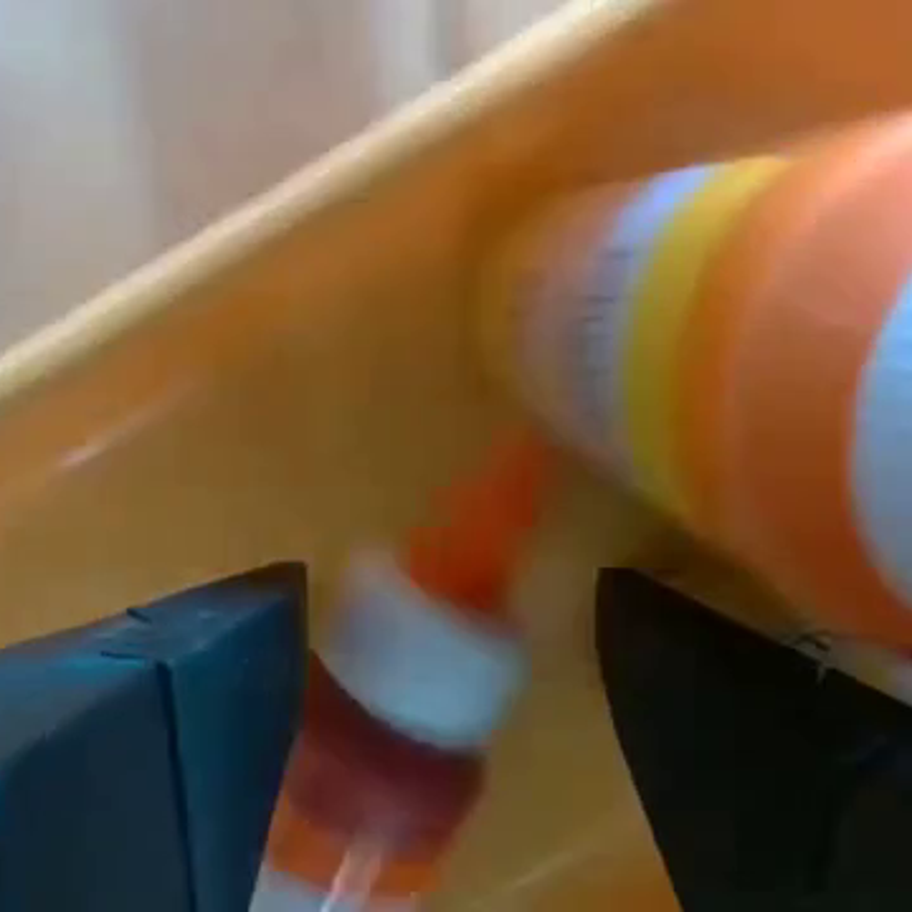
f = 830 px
the larger orange bottle near 827,355 vs the white cap near 409,665 closer to fingers = the white cap
